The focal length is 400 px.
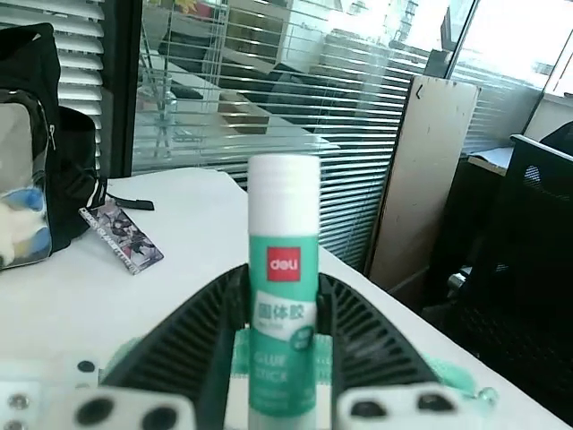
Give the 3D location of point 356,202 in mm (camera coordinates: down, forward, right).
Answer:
(-42, 1297, 198)

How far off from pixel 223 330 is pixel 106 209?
0.45 m

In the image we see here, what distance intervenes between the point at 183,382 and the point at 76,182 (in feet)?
1.42

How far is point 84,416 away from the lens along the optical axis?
0.233 feet

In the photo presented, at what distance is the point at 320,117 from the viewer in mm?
1018

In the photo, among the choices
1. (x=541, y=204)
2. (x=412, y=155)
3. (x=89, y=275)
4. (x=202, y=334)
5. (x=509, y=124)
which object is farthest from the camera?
(x=509, y=124)

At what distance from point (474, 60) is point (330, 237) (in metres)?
0.76

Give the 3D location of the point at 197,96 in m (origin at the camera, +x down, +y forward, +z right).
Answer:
(-0.221, 0.752, -0.182)

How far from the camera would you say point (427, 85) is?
44.27 inches

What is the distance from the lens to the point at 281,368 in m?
0.12

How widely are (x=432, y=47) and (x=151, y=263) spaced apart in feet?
3.47

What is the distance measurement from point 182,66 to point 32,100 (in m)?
0.37

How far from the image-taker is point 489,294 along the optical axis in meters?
0.80

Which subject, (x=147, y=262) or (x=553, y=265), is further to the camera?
(x=553, y=265)

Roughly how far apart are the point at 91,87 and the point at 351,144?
71.7 cm

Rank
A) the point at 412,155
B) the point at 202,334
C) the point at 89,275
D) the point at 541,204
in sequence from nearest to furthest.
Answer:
the point at 202,334, the point at 89,275, the point at 541,204, the point at 412,155

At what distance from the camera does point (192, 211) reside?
0.63 meters

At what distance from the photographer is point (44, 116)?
0.39 m

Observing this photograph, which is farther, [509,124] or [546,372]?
[509,124]

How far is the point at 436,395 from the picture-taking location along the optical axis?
78 mm

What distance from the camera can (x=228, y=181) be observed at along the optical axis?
2.512 ft

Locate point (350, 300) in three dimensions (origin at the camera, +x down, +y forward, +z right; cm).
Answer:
(2.5, 11.8, 1.6)

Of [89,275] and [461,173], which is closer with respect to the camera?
[89,275]
